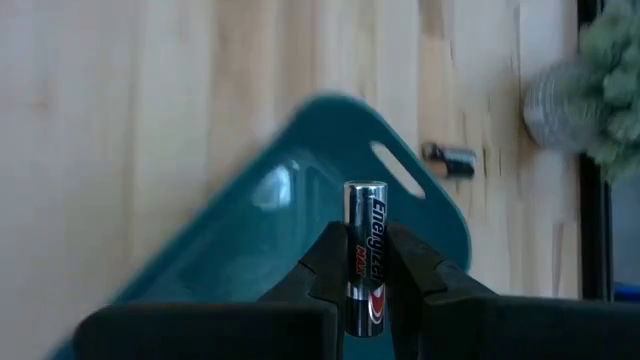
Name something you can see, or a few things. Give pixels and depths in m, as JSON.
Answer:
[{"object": "silver battery", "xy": [365, 240], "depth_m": 0.100}, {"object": "teal tray", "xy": [249, 225], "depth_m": 0.227}]

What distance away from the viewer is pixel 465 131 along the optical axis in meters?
0.307

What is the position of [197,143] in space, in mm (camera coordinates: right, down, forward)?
(-86, -26, 220)

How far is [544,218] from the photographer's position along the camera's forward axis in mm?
343

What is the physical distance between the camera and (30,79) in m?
0.188

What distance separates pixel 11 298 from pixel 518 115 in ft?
1.408

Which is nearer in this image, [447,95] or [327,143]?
[327,143]

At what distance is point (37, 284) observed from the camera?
0.185 meters

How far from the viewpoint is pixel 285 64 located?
0.245 metres

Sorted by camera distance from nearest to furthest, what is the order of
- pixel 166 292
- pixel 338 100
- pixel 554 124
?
pixel 338 100 < pixel 166 292 < pixel 554 124

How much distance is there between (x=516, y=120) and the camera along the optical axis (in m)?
0.333

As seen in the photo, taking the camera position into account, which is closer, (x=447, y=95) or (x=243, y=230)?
(x=243, y=230)

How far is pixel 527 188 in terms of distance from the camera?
0.336m

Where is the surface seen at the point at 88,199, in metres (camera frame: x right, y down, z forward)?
(-0.144, 0.011, 0.196)

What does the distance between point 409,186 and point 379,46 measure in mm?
135

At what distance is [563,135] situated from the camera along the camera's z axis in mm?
295

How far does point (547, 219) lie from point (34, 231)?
437 millimetres

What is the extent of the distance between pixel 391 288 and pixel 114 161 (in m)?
0.195
